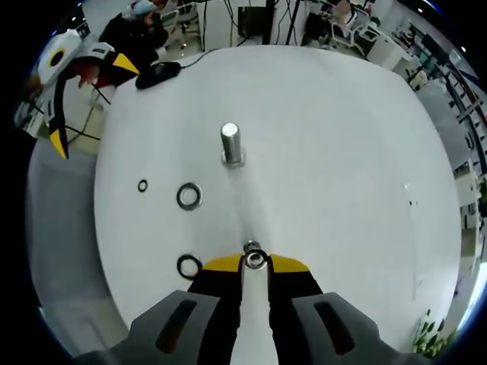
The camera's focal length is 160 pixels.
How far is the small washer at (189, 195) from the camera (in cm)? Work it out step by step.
True span ≈ 3.5 cm
Endpoints: (189, 182), (189, 210)
Span in pixels = 210 − 182 = 28 px
Depth = focal length × true span ÷ span in pixels = 160 × 3.5 ÷ 28 = 20.0 cm
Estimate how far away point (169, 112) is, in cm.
22.8
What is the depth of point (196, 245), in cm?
17.7
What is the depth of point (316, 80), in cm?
26.4
